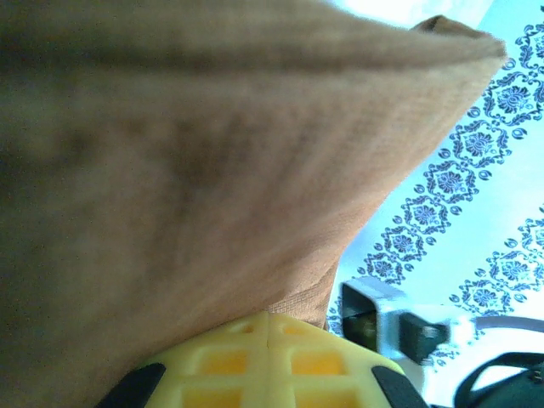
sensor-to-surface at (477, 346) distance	19.9 inches
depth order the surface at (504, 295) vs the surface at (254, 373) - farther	The surface at (504, 295)
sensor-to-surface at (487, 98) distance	15.5 inches
